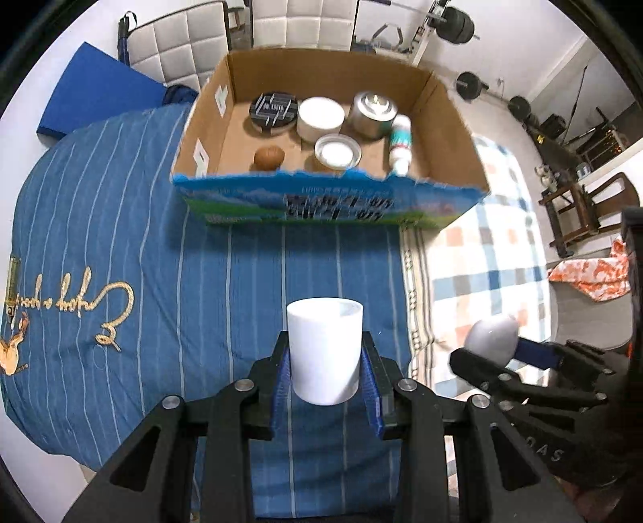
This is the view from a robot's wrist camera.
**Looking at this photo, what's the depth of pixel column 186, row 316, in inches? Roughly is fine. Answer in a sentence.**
The estimated depth of pixel column 186, row 316 from the camera is 11 in.

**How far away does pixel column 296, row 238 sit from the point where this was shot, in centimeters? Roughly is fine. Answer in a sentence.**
From the viewpoint of this photo, pixel column 296, row 238 is 31 cm away.

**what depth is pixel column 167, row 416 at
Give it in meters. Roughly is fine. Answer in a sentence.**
From the lens, pixel column 167, row 416 is about 0.05 m away.

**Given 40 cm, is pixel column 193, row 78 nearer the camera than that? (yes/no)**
No.

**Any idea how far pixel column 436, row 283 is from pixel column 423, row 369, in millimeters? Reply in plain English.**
Straight-line distance, pixel column 436, row 283 to pixel column 423, row 369: 117 mm.

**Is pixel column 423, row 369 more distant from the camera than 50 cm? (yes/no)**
No.

